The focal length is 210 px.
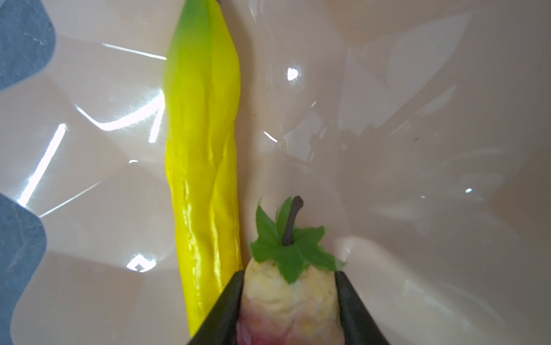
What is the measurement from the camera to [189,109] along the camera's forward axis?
0.253 ft

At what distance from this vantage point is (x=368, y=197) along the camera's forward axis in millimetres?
93

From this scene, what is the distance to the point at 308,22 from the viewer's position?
7.5 cm

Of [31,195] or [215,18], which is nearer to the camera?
[215,18]

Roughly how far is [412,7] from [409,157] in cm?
4.9

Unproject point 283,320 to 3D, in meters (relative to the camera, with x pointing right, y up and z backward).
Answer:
(0.003, -0.043, -0.069)

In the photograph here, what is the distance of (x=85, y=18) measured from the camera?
0.081 meters

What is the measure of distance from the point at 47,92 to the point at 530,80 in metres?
0.179

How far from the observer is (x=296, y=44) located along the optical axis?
0.079 metres

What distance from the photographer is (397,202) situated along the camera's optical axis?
0.090 m

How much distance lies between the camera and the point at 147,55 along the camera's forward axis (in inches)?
3.54

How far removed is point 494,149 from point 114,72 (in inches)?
5.96

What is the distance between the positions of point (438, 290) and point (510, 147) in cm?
6.2

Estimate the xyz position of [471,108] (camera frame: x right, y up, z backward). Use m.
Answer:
(0.069, 0.021, -0.071)

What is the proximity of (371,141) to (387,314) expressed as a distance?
76mm

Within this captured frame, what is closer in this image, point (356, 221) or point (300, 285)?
point (300, 285)

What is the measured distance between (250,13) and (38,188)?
0.124 m

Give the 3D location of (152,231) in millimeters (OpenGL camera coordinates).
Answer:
(-71, -31, -129)

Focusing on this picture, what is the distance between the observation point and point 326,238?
0.108m

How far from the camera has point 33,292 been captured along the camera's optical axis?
0.117m
